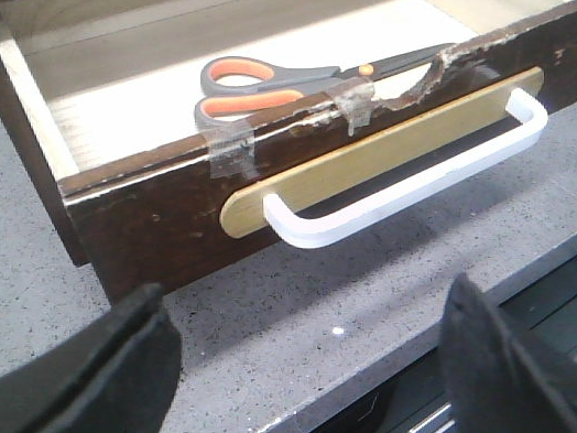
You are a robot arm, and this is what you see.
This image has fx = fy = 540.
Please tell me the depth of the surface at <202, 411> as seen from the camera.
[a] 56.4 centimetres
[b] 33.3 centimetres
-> [b]
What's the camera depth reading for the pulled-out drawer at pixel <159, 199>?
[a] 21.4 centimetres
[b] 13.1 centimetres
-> [a]
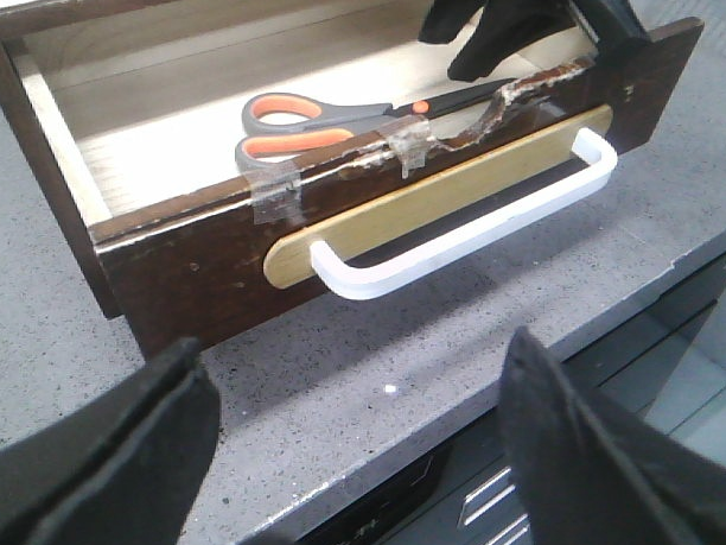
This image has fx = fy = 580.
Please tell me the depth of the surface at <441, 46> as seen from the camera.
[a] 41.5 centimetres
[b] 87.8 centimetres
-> [a]
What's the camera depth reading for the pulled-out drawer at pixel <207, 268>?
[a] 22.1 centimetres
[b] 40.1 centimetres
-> [a]
